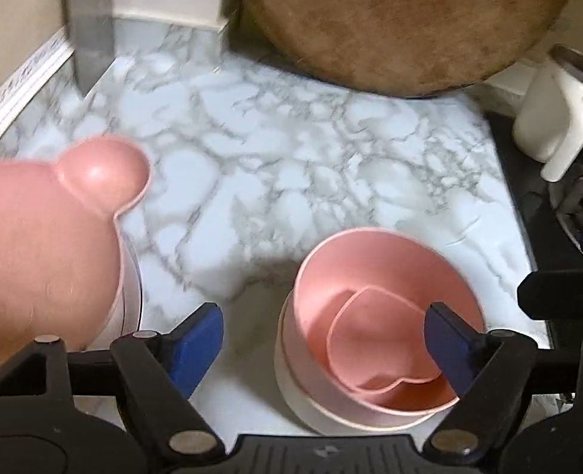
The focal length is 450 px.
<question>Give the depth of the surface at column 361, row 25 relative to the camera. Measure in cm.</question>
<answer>~44.5 centimetres.</answer>
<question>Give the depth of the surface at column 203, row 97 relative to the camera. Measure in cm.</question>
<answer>~46.2 centimetres.</answer>
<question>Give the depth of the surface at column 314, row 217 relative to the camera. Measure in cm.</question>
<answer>~38.2 centimetres.</answer>
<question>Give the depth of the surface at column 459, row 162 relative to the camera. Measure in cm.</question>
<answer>~47.4 centimetres.</answer>
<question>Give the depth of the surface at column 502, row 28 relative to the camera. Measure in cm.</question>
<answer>~43.5 centimetres.</answer>
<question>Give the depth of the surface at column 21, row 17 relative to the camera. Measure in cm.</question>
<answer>~29.8 centimetres.</answer>
